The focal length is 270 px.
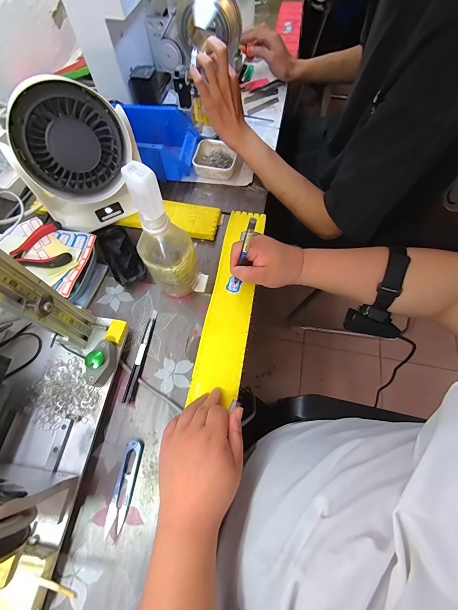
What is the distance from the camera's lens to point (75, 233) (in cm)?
43.7

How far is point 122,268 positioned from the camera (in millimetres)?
451

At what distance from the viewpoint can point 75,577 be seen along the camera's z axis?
0.301 metres

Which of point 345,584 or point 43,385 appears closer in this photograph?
point 345,584

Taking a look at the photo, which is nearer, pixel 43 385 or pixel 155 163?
pixel 43 385

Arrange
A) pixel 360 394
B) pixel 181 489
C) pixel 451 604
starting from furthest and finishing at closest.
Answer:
pixel 360 394
pixel 181 489
pixel 451 604

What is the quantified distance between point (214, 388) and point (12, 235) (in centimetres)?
41.6

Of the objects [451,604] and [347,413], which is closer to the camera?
[451,604]

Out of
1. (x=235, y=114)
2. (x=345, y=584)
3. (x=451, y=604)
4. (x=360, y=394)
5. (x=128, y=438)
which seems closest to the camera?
(x=451, y=604)

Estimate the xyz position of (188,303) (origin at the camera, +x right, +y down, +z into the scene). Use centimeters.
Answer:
(-6.6, -0.2, 43.4)

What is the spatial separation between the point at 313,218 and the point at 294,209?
0.125 ft

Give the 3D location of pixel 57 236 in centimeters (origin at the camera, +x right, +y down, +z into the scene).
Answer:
(-27.5, -11.0, 43.1)

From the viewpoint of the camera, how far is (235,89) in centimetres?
45.7

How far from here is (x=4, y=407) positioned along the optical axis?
1.157 ft

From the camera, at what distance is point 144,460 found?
346mm

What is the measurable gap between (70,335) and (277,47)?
2.424 feet

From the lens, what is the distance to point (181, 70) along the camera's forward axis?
479 mm

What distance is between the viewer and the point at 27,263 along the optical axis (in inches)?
15.90

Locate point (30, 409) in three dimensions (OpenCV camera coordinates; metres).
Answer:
(-0.260, 0.137, 0.352)

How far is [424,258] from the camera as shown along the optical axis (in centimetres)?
34.5

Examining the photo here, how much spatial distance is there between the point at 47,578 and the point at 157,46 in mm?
854

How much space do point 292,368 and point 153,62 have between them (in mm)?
990

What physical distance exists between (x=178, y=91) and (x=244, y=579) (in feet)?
2.348
